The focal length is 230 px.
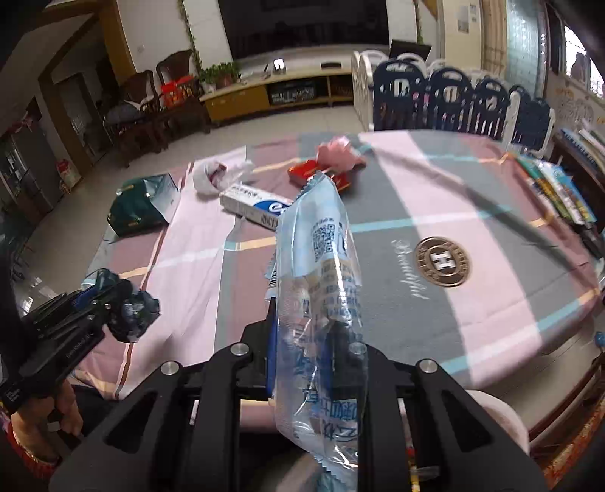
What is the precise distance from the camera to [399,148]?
44.9 cm

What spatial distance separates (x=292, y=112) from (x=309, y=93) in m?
0.260

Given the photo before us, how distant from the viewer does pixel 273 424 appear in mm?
181

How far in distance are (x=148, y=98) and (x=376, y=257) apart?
9.728ft

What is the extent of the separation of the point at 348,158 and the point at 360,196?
0.068m

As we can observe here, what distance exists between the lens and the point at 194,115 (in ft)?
7.366

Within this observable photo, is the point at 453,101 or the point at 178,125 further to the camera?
the point at 178,125

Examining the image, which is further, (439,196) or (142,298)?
(439,196)

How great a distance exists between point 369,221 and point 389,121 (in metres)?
1.330

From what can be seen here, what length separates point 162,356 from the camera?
232 mm

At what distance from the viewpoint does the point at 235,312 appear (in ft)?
0.873

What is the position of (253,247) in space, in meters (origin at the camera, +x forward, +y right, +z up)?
(0.328, -0.065, -0.003)

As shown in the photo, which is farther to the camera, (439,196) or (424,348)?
(439,196)

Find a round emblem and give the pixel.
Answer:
(441,261)

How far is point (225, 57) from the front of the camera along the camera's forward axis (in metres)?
1.807

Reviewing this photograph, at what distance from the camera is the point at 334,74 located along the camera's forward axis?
1.700 m

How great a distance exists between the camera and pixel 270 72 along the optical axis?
187.5 cm

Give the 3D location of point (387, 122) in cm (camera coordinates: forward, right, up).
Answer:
(129.7, 57.2, 80.9)
